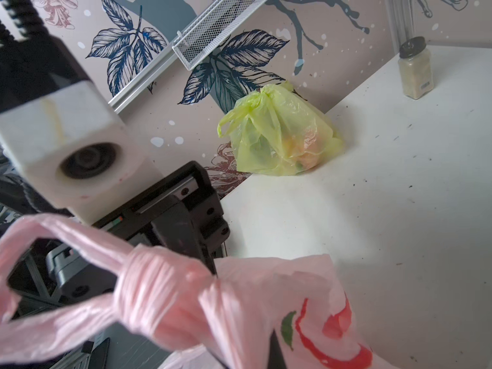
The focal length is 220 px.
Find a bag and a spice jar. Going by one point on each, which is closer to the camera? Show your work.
Bag: at (283, 135), depth ≈ 50.6 cm
Spice jar: at (415, 54), depth ≈ 42.3 cm
Comparison: 42.3 < 50.6
Closer: spice jar
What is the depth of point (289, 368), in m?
0.078
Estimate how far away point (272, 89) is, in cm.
48.6
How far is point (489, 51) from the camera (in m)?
0.445
